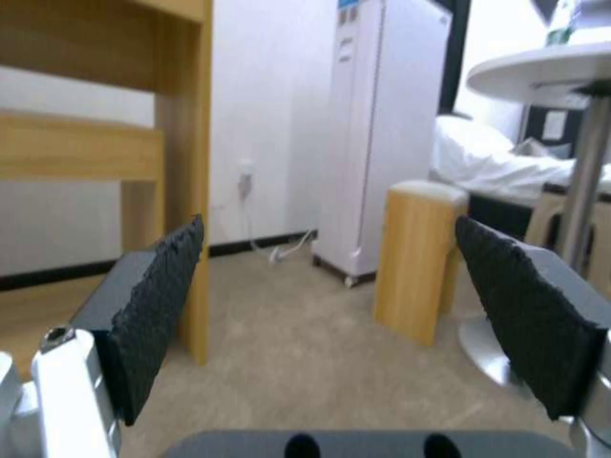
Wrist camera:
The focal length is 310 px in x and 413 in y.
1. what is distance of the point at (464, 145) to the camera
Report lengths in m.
2.198 meters
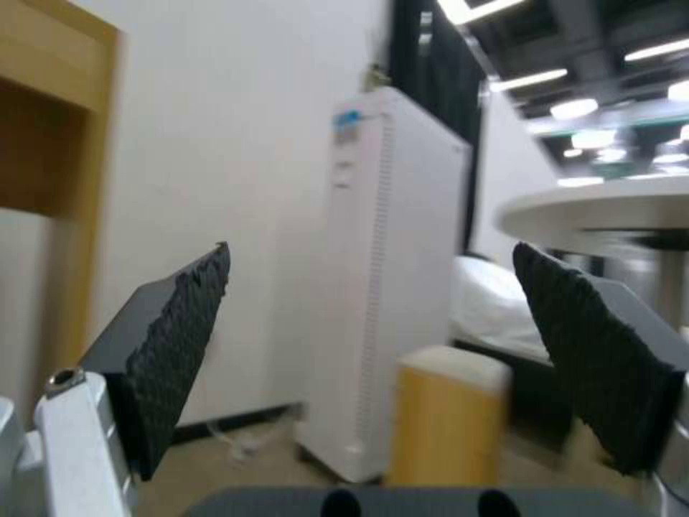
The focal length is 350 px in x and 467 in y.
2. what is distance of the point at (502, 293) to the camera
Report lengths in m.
2.026 meters
